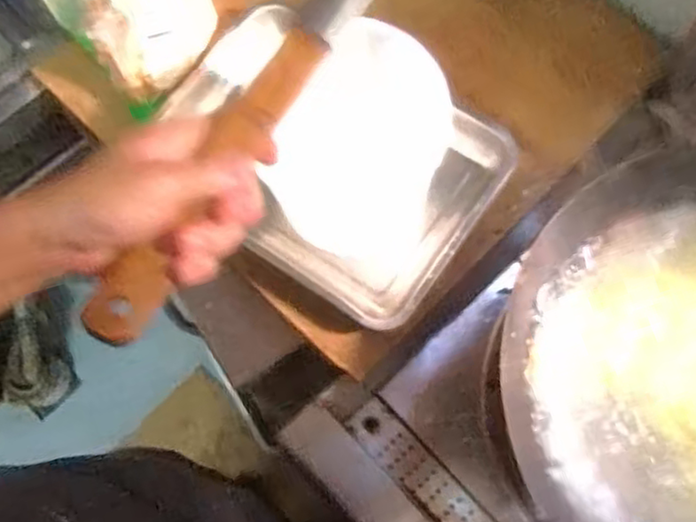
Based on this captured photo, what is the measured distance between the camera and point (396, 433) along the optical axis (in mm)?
813

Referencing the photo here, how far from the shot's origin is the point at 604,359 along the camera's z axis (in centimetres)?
71.2

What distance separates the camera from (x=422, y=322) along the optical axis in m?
0.811

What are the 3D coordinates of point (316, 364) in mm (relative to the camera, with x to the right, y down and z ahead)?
(-36, 128, 825)

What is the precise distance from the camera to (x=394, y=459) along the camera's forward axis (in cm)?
80.6

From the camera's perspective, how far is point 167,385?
5.159 feet

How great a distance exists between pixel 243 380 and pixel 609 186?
481 mm

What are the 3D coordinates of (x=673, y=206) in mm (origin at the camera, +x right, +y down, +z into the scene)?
(361, -59, 741)

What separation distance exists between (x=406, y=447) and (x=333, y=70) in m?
0.436

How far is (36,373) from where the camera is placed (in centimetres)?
152.1

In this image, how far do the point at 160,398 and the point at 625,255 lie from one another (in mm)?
1146

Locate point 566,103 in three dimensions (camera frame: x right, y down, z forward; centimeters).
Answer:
(29.0, -20.5, 90.8)

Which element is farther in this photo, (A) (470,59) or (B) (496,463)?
(A) (470,59)

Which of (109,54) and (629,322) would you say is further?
(109,54)

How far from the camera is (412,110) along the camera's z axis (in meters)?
0.761

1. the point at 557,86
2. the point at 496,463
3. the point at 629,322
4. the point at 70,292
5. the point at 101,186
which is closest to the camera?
the point at 101,186

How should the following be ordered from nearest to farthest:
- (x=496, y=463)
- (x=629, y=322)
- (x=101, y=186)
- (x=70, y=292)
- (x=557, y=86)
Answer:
(x=101, y=186) < (x=629, y=322) < (x=496, y=463) < (x=557, y=86) < (x=70, y=292)

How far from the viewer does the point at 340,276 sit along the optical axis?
81.0cm

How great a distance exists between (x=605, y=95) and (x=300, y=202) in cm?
43.0

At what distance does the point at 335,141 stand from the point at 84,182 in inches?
15.16

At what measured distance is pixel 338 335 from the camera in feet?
2.592

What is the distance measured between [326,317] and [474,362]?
19.9cm
